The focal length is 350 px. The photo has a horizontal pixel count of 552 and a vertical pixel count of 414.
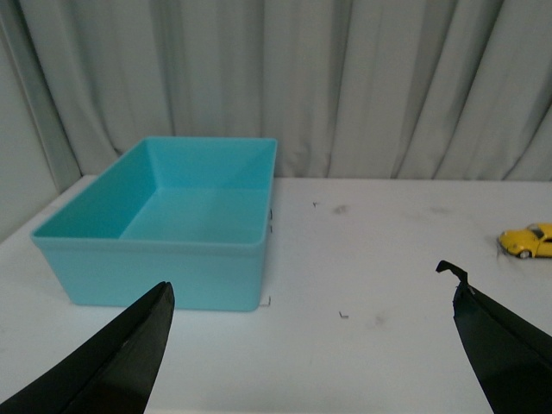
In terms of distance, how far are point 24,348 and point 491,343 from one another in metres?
0.46

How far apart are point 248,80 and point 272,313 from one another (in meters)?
0.39

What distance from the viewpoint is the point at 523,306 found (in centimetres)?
44.0

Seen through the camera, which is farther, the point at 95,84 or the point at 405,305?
the point at 95,84

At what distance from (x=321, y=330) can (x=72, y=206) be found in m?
0.33

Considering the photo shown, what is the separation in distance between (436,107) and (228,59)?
37.0 centimetres

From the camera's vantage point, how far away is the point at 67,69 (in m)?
0.56

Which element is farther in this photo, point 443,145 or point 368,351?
point 443,145

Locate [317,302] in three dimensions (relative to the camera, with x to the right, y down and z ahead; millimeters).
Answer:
(54, 115, 439)

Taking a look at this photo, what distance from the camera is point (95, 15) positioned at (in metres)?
0.53

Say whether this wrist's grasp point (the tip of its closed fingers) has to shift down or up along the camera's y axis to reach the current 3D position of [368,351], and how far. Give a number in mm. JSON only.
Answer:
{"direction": "down", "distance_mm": 133}

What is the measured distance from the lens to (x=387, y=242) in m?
0.56

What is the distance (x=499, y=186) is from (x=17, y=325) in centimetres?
87.4

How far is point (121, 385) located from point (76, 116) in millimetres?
663

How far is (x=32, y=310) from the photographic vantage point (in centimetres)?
42.3

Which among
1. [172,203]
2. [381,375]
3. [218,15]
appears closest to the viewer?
[381,375]

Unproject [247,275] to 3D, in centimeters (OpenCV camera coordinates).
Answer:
(-3.1, 7.1, 38.4)

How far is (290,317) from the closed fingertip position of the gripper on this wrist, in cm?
33.3

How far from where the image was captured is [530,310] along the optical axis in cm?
43.4

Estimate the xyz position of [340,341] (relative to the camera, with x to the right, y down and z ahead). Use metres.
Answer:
(0.073, 0.146, 0.389)

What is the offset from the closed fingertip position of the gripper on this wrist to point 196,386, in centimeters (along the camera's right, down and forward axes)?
(-8.8, 15.2, 23.7)

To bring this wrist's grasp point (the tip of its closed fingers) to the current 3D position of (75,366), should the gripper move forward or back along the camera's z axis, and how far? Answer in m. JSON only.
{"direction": "back", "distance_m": 0.034}

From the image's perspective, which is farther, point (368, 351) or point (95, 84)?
point (95, 84)

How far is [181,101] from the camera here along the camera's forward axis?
2.001ft

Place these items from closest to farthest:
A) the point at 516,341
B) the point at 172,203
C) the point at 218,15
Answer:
1. the point at 516,341
2. the point at 218,15
3. the point at 172,203

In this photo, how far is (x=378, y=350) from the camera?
38.0 cm

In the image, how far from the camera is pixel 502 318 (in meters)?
0.08
